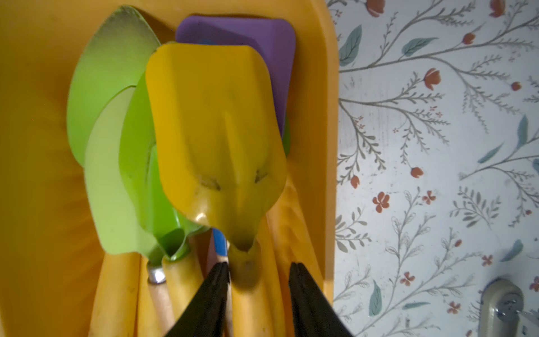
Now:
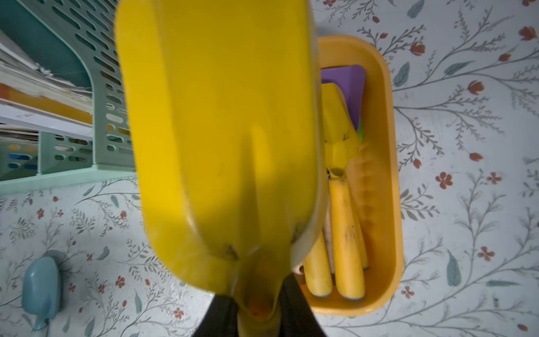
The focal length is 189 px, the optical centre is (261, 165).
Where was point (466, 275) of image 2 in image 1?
[386, 303]
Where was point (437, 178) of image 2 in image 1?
[374, 199]
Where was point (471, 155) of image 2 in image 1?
[412, 170]
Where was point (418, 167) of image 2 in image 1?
[355, 186]
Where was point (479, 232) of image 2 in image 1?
[405, 258]
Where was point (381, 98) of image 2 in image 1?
[318, 100]
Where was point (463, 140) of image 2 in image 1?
[408, 151]
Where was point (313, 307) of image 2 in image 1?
moved
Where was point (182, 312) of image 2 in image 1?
out of view
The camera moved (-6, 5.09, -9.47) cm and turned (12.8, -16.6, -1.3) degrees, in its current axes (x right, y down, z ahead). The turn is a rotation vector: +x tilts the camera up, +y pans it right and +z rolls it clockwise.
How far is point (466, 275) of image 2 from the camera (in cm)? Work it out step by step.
Match in image 1: (386, 303)
Lens distortion: small, but non-square pixels can throw off triangulation
Depth ~ 20.5 cm
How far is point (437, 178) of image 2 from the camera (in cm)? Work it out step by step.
Match in image 1: (374, 199)
Lens distortion: small
With the camera's turn undone = (374, 199) rotated by (-12.8, 16.6, 1.3) degrees = (481, 267)
Parallax in y = 267 - 178 = 89 px
Pixels from centre = 267 - 165 = 102 px
Depth = (focal length * move down - pixels from centre * move ahead) / parallax = (189 * 5.09 - 102 * (-9.47)) / 89 = (962.01 - (-965.94)) / 89 = 1927.95 / 89 = 21.7 cm
